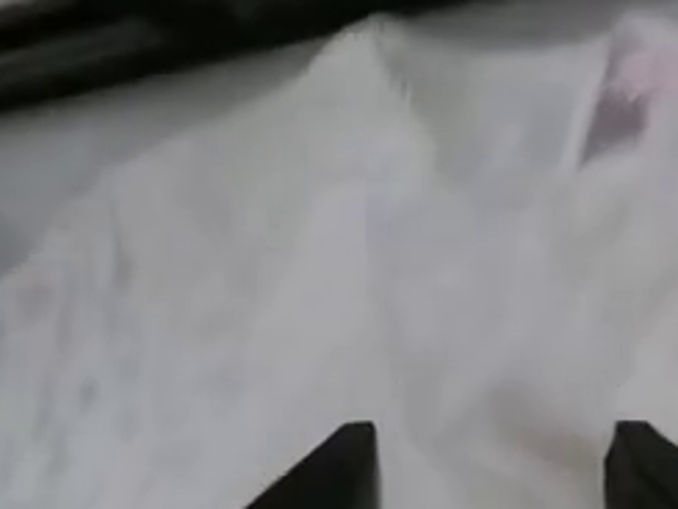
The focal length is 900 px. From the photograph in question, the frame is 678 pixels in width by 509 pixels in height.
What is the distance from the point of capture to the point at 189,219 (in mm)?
369

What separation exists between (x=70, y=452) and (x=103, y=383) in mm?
28

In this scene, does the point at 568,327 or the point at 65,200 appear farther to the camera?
the point at 65,200

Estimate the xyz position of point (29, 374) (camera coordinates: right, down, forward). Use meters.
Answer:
(-0.118, 0.046, 0.350)

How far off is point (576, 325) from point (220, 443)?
121mm

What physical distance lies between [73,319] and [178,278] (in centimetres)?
4.7

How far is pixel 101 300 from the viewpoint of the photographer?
0.361m

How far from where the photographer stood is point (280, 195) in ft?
1.159

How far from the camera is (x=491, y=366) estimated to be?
269mm

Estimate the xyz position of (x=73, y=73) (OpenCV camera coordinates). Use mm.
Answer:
(-128, -87, 453)

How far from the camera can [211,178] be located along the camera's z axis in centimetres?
38.0

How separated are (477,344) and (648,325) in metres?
0.052

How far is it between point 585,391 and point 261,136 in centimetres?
18.8

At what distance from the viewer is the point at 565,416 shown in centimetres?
25.3

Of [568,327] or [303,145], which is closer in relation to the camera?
[568,327]

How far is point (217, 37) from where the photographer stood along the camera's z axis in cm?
42.7

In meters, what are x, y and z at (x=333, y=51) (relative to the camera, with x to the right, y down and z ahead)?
(-0.002, -0.089, 0.406)

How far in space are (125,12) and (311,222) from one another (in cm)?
15.5

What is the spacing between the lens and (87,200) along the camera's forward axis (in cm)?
40.5

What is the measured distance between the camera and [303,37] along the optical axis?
419 mm
